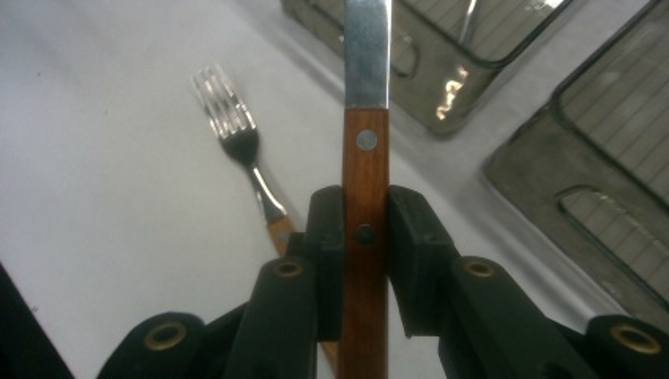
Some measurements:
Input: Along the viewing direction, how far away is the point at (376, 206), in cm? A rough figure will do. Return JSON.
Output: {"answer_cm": 9}
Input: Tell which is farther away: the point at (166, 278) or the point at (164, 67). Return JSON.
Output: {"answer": "point at (164, 67)"}
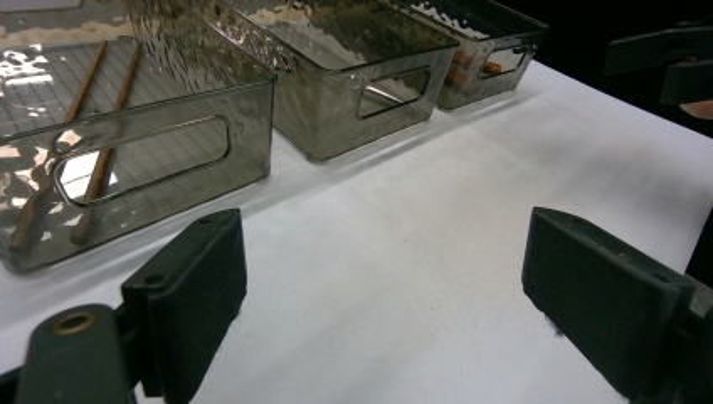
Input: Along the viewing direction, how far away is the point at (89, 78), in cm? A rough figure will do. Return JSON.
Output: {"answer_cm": 30}
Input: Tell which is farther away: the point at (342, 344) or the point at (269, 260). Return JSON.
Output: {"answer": "point at (269, 260)"}
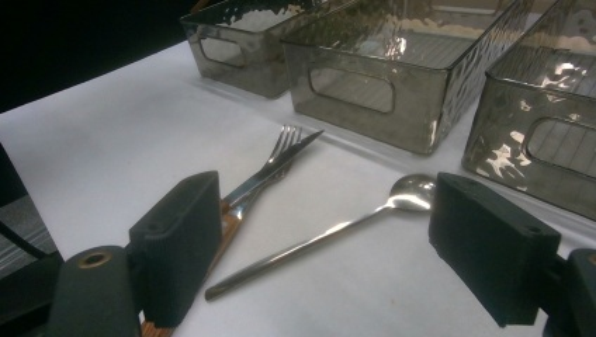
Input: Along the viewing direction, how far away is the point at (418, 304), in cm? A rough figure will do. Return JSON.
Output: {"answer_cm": 17}
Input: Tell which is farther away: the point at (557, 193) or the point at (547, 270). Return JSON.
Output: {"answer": "point at (557, 193)"}
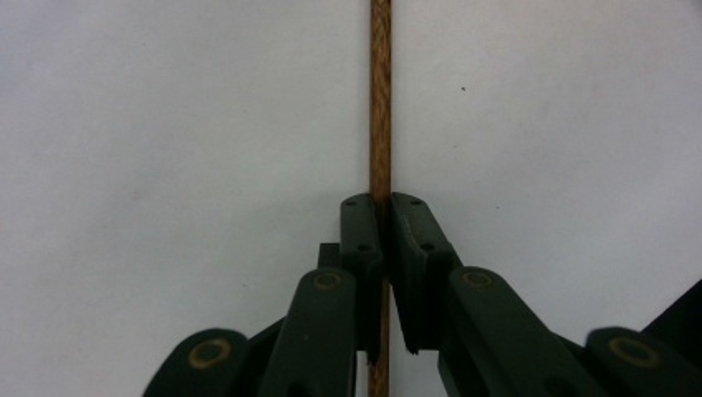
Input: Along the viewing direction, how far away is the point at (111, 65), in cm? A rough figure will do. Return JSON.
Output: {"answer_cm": 10}
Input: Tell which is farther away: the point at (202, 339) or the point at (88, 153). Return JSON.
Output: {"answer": "point at (88, 153)"}
